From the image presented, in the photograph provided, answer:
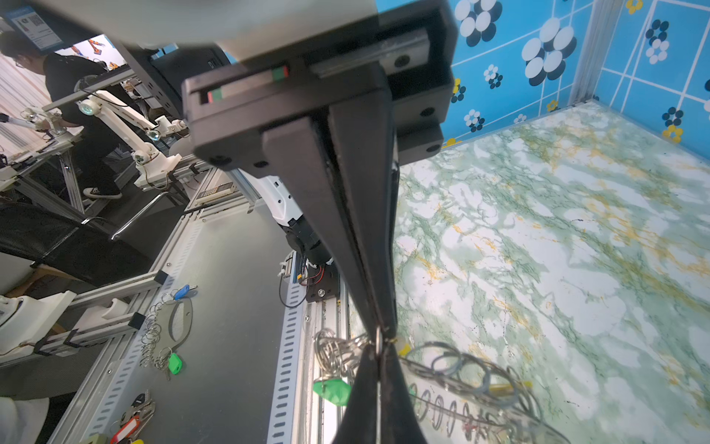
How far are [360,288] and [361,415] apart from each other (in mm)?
37

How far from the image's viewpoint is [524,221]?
48.6 centimetres

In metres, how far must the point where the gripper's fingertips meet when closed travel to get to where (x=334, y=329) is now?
0.391

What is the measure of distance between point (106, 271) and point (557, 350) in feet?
6.715

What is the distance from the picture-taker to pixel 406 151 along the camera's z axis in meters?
0.129

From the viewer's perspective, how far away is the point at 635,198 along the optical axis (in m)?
0.453

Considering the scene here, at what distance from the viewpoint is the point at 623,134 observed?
55.7 centimetres

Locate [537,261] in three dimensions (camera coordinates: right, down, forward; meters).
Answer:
(0.279, 0.075, 0.429)

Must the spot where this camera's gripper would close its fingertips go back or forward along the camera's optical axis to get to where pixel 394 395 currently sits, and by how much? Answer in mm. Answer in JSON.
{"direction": "back", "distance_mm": 26}

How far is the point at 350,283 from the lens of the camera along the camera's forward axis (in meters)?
0.091

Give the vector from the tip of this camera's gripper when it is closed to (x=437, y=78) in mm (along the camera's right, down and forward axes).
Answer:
(26, -101, 4)

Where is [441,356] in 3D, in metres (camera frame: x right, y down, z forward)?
(0.101, 0.200, 0.377)

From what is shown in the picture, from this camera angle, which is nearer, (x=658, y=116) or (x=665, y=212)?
(x=665, y=212)

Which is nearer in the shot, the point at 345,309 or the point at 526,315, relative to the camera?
the point at 526,315

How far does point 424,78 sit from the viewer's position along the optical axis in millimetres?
99

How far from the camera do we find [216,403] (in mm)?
422

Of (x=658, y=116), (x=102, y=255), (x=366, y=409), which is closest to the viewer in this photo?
(x=366, y=409)

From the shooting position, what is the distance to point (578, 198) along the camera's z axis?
1.591 feet

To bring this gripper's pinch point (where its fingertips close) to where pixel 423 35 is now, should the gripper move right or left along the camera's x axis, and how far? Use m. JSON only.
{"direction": "right", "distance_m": 0.018}

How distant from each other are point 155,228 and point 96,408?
135.3cm

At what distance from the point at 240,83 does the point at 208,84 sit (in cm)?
1.3

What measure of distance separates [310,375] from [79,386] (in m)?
0.537

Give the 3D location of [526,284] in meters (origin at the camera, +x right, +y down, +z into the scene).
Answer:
(0.248, 0.107, 0.410)

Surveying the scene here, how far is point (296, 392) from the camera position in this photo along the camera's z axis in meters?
0.399

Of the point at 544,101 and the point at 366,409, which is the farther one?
the point at 544,101

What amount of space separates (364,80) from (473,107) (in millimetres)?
730

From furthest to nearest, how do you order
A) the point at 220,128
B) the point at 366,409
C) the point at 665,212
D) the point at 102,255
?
1. the point at 102,255
2. the point at 665,212
3. the point at 220,128
4. the point at 366,409
